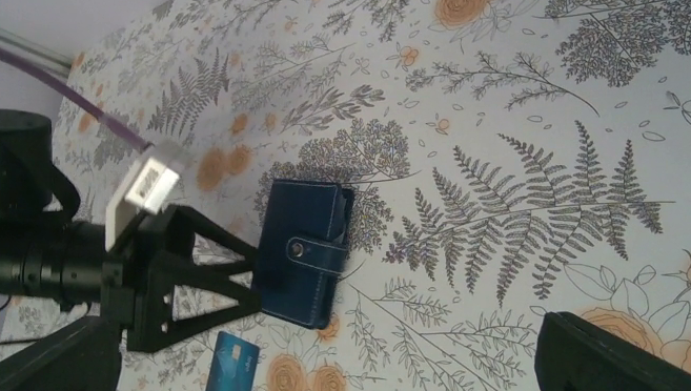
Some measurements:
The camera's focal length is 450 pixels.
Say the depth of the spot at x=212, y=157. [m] ~0.455 m
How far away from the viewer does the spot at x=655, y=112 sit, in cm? ~23.6 cm
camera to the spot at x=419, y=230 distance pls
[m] ~0.300 m
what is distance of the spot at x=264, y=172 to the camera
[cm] ~40.3 cm
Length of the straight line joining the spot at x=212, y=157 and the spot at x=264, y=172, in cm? ~8.4 cm
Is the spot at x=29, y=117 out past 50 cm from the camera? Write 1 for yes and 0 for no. 0
